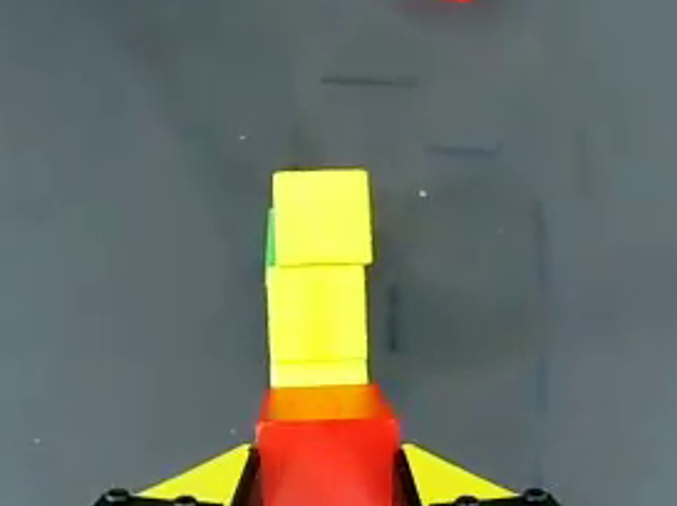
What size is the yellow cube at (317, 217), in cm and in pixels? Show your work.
Real span ~ 3.1 cm
Edges: (274, 217), (370, 217)
Span in pixels = 370 - 274 = 96 px
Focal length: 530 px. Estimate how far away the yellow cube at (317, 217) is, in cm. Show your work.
Distance = focal length * real span / span in pixels = 530 * 3.1 / 96 = 17.1 cm
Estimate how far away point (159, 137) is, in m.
0.249
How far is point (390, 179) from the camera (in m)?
0.262
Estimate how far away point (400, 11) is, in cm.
27.0
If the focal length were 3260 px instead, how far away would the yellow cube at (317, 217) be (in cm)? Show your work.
Distance = focal length * real span / span in pixels = 3260 * 3.1 / 96 = 105.3 cm
